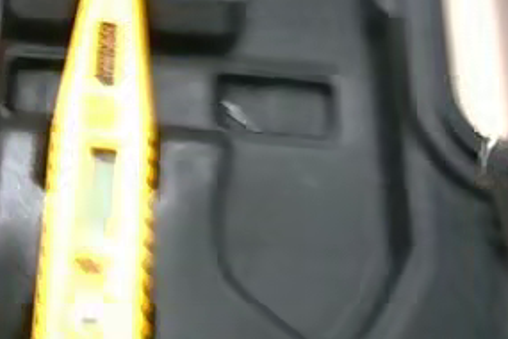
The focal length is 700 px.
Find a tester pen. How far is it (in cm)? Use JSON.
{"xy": [97, 270], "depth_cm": 12.2}
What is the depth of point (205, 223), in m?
0.137
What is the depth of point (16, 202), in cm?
13.3
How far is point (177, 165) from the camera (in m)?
0.139
